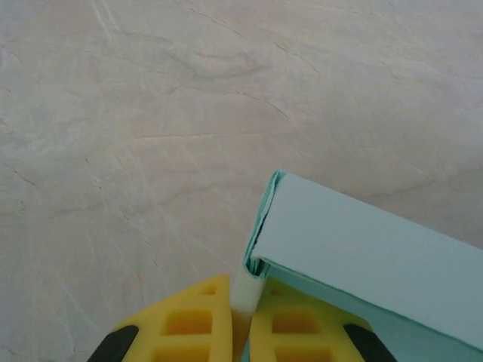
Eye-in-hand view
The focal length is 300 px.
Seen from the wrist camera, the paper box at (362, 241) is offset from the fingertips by 3.1cm to the right.
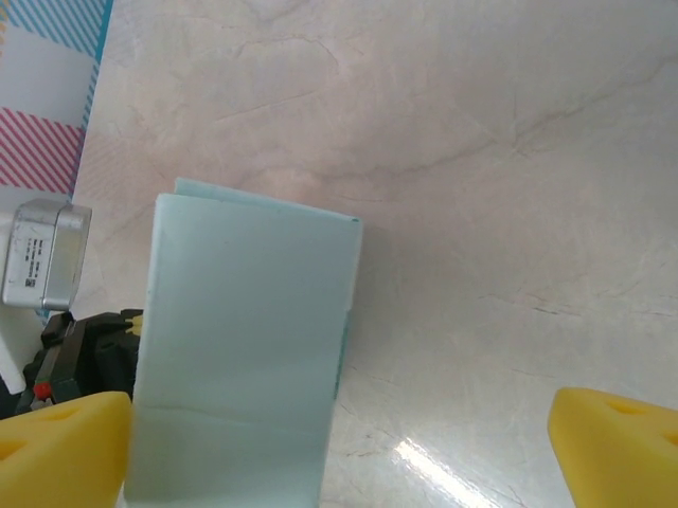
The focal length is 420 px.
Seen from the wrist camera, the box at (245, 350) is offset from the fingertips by 2.0cm to the left.
